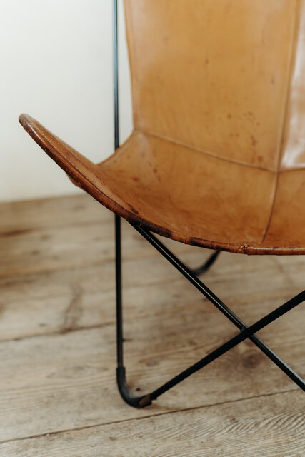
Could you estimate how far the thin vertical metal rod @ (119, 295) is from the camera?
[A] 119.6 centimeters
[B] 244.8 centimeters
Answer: [A] 119.6 centimeters
